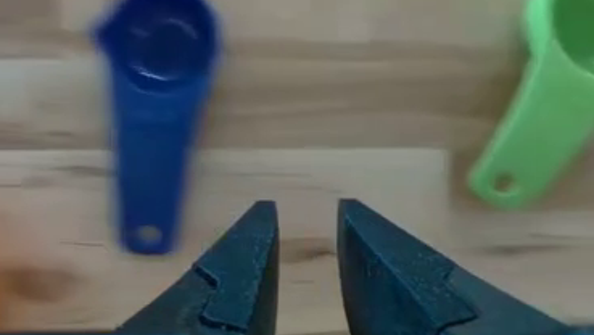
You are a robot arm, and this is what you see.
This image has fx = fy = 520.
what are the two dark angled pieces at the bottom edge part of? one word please gripper
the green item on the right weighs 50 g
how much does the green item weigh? the green item weighs 50 g.
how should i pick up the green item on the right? grip it gently by the flat handle near the hole.
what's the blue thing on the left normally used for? measuring out ingredients
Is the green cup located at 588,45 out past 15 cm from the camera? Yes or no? Yes
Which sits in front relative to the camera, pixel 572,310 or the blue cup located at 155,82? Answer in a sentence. Between pixel 572,310 and the blue cup located at 155,82, the one that comes first in depth is the blue cup located at 155,82.
